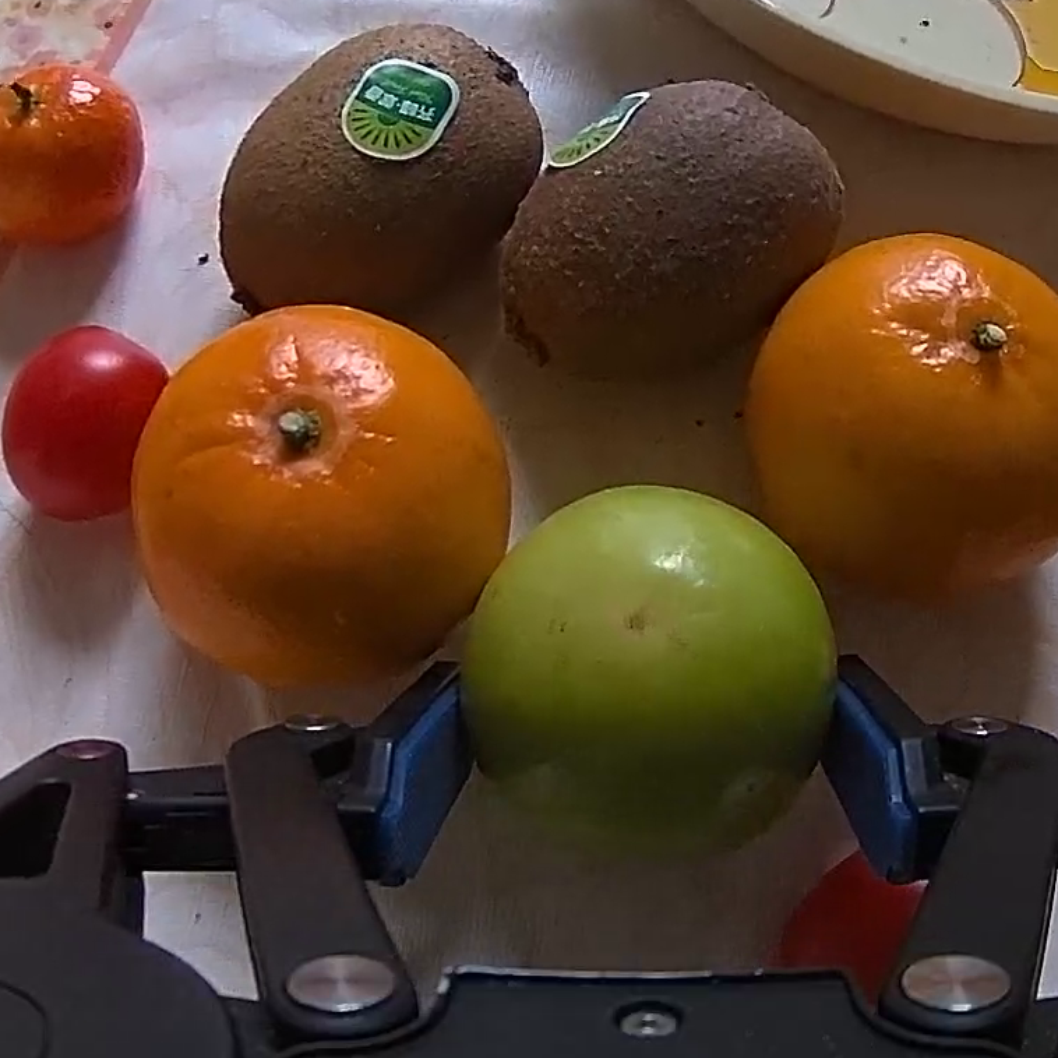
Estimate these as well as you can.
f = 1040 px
> 4 in wide hole, the green fruit at <652, 648> pass or not
A. Yes
B. No
A
